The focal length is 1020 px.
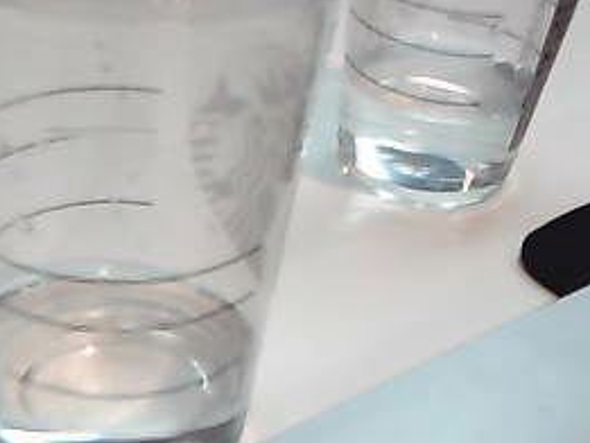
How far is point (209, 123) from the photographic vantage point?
18.2 cm

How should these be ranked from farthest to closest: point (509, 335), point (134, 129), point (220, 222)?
point (509, 335) > point (220, 222) > point (134, 129)

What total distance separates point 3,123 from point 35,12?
2.7 centimetres

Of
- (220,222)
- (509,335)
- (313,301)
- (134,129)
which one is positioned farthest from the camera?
(313,301)

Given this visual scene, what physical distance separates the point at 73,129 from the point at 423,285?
0.622 feet

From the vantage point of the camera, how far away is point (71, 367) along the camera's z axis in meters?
0.215

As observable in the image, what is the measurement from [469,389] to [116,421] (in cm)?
9.3

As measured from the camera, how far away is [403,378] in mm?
266

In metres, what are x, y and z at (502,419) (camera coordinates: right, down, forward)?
(0.051, 0.049, 0.258)

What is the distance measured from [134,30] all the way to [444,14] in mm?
194

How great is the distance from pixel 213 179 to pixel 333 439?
0.084 meters

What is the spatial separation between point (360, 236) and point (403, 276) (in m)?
0.025

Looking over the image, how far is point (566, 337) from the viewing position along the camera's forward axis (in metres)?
0.287

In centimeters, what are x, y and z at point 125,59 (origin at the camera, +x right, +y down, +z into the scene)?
(-2.8, -2.6, 16.7)

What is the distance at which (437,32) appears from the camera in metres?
0.344

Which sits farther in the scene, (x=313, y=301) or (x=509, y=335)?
(x=313, y=301)

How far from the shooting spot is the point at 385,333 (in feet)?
1.051

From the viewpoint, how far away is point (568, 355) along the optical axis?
28.2 centimetres

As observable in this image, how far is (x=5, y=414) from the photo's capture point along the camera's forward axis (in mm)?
230

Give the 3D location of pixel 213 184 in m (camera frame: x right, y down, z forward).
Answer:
(-0.015, -0.007, 0.193)

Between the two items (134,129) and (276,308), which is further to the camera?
(276,308)

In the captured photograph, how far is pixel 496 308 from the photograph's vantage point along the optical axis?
0.338 metres

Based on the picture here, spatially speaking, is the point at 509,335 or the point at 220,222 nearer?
the point at 220,222
